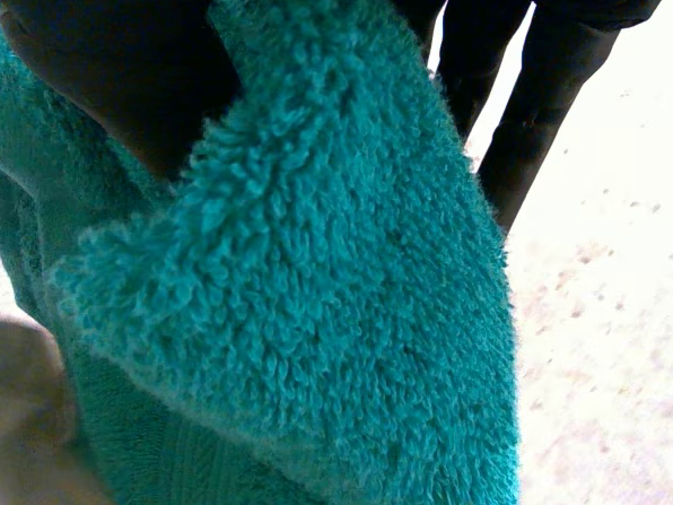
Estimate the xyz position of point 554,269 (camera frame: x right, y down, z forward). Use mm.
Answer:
(268, 21, 541)

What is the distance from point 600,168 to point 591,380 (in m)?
0.279

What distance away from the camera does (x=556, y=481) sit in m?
0.458

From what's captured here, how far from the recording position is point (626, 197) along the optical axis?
1.863 feet

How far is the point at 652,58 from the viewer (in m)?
0.638

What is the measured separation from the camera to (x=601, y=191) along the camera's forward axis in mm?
573

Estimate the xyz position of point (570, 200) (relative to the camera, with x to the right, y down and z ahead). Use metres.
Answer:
(0.305, -0.068, 0.572)

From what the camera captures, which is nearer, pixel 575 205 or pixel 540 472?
pixel 540 472

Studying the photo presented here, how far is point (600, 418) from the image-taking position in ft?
1.567

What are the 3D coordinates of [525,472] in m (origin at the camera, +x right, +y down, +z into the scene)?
(0.199, 0.232, 0.463)

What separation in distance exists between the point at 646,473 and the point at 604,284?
0.206m

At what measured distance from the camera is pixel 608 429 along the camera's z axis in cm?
47.3

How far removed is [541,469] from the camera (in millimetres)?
463

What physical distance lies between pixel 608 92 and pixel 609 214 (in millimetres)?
195

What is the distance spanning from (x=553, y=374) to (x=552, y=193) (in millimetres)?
232

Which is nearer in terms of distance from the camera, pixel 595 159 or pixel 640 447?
pixel 640 447

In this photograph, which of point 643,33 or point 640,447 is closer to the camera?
point 640,447

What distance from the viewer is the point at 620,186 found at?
57.3 centimetres

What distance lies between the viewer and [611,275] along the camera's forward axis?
0.534 m

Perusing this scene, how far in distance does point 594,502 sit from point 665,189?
39.4cm

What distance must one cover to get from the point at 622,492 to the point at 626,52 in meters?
0.592
